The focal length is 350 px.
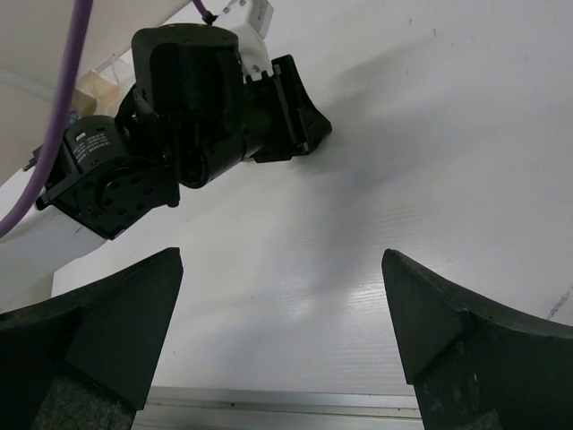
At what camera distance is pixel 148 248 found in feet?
1.934

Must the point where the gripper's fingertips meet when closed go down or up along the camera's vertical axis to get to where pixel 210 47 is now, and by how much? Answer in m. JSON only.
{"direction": "up", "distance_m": 0.128}

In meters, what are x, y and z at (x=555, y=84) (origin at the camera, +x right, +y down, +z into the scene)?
(0.235, -0.115, 0.313)

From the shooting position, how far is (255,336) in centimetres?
43.2

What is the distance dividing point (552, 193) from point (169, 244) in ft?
1.641

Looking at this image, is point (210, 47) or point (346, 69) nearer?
point (210, 47)

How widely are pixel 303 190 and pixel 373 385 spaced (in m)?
0.230

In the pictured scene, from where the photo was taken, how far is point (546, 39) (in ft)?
1.065

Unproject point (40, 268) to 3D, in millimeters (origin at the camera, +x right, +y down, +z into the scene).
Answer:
(-178, 39, 244)

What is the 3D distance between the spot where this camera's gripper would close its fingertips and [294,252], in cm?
28.0

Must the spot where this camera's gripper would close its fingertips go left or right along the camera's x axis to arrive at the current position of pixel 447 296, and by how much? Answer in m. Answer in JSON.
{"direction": "right", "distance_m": 0.046}

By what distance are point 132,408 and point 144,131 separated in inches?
7.94

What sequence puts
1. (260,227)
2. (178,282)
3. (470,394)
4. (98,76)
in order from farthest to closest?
(98,76), (260,227), (178,282), (470,394)

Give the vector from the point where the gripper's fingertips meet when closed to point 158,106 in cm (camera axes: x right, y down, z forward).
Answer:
(-8.7, -9.1, 8.8)

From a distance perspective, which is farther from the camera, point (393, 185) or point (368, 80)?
point (368, 80)

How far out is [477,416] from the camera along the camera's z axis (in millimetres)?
74

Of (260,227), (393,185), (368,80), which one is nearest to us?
(393,185)

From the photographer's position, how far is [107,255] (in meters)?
0.653

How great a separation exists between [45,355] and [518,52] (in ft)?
1.376

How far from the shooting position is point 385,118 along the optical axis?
39.9cm

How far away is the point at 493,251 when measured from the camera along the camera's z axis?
0.311 meters

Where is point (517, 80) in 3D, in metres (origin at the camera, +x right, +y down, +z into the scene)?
(0.213, -0.126, 0.331)

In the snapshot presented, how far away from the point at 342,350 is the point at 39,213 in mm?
296

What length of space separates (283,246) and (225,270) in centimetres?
10.0

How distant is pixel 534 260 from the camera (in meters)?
0.293

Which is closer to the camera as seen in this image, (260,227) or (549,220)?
(549,220)

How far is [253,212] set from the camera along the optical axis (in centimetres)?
47.7
